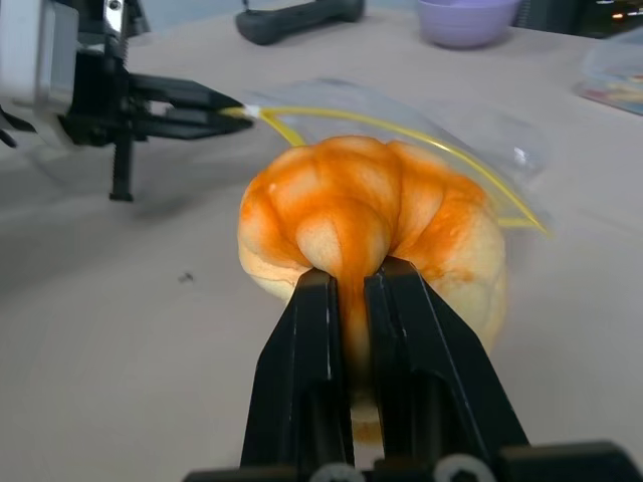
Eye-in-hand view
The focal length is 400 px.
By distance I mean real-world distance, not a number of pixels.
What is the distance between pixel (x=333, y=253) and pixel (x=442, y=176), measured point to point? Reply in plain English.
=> 4.7 centimetres
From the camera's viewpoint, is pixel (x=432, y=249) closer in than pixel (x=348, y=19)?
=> Yep
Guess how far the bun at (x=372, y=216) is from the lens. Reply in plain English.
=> Depth: 8.7 centimetres.
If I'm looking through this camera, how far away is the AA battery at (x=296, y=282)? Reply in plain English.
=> I can't find the AA battery in this picture.
